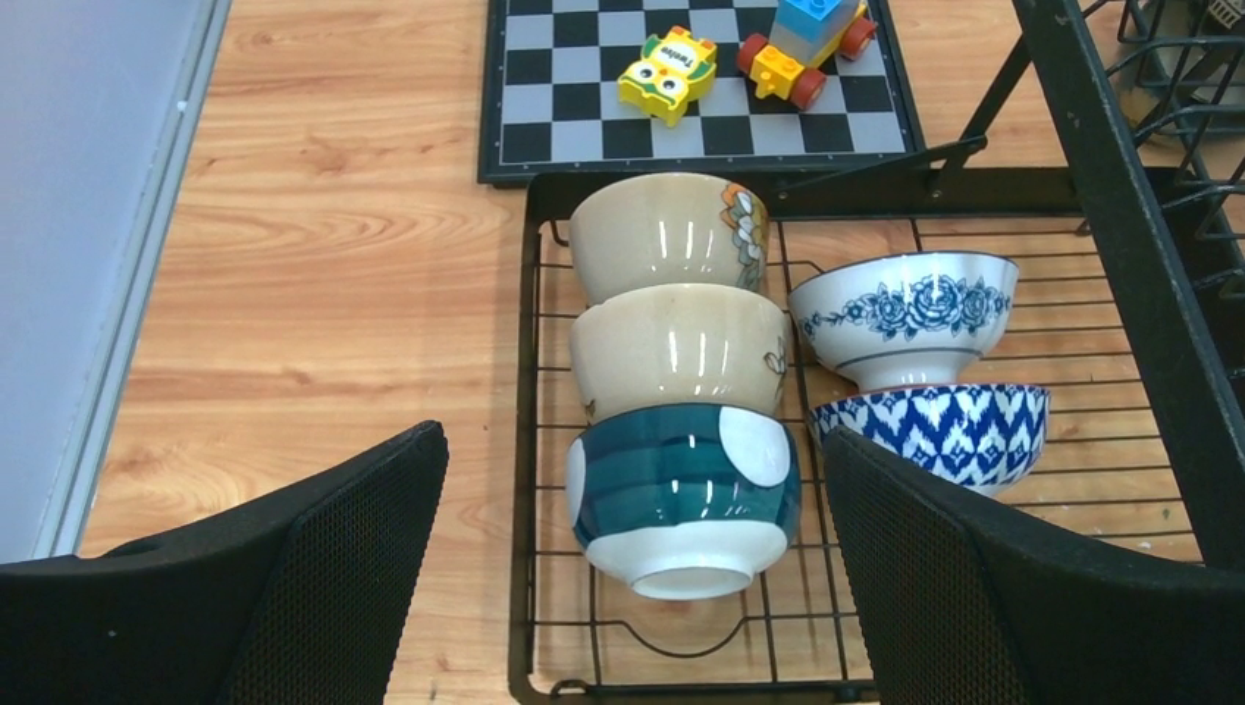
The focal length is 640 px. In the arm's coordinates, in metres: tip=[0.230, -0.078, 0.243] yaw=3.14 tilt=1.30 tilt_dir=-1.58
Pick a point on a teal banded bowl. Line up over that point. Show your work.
Teal banded bowl: at (684, 492)
Going straight down, the gripper lands at: (631, 527)
Gap right in the picture ~ 0.022 m
Gap up in the picture ~ 0.013 m
Picture right, in the arm's axes = (cos(yaw), sin(yaw)) = (cos(3.14), sin(3.14)) = (-1.000, 0.002)
Picture up, in the arm's axes = (-sin(yaw), cos(yaw)) = (-0.002, -1.000)
Move = gap right * picture right + gap up * picture up = 0.022 * (-1.000, 0.002) + 0.013 * (-0.002, -1.000) = (-0.022, -0.013) m
Goal = tip + move = (0.230, -0.078) + (-0.022, -0.013) = (0.208, -0.091) m
Length of the move = sqrt((-0.022)**2 + (-0.013)**2) = 0.026 m
Lined up already (within 0.02 m)? 0.026 >= 0.02, so no
